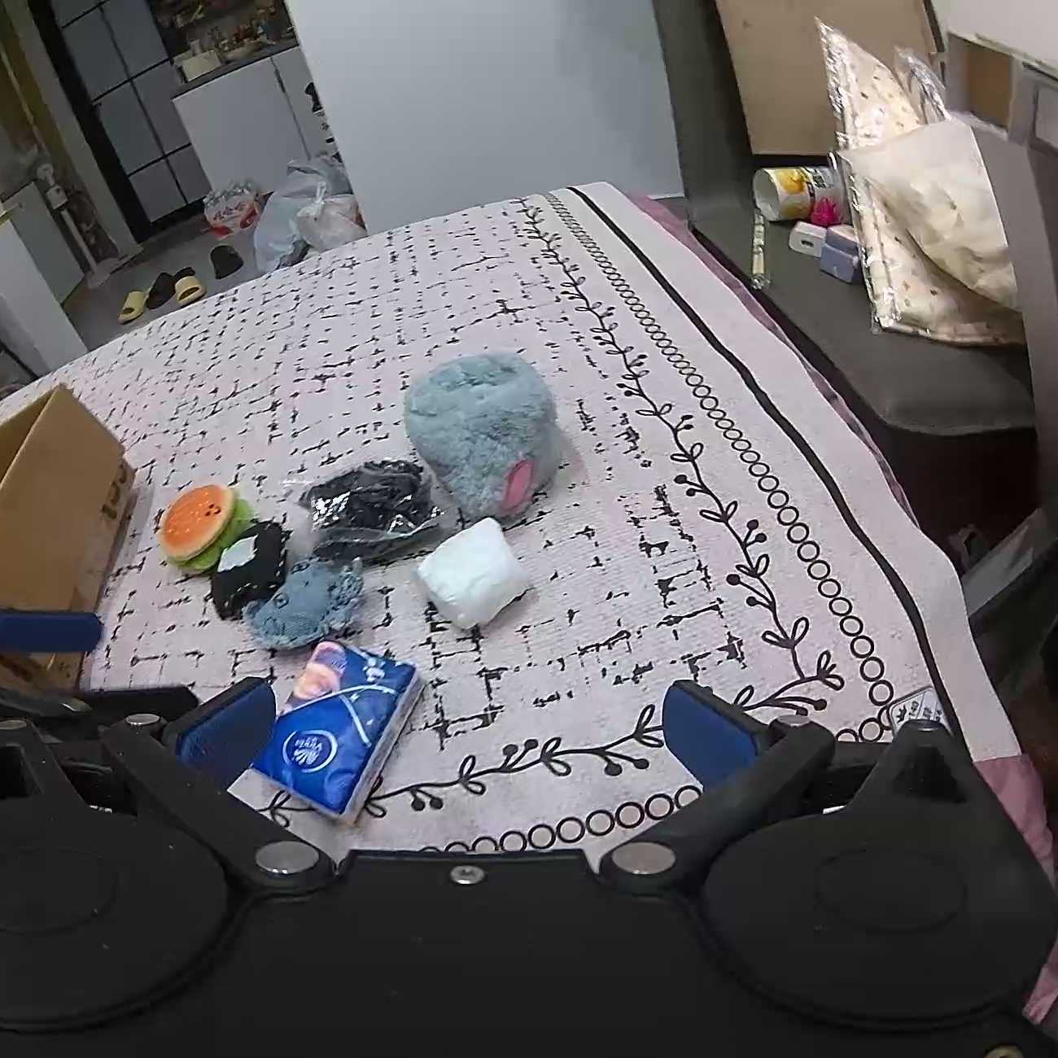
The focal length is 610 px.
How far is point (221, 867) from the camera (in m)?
0.052
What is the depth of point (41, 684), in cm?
26.1
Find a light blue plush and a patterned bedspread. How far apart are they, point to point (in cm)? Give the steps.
Light blue plush: at (483, 413), depth ≈ 28.0 cm
Patterned bedspread: at (714, 534), depth ≈ 26.5 cm
Gap in the image plane ≈ 12.1 cm
Depth gap = 28.0 - 26.5 = 1.5 cm
Distance = √(gap in the image plane² + depth gap²) = √(12.1² + 1.5²) = 12.2 cm
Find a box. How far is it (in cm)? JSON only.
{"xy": [22, 526], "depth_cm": 27.1}
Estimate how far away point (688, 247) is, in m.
0.434
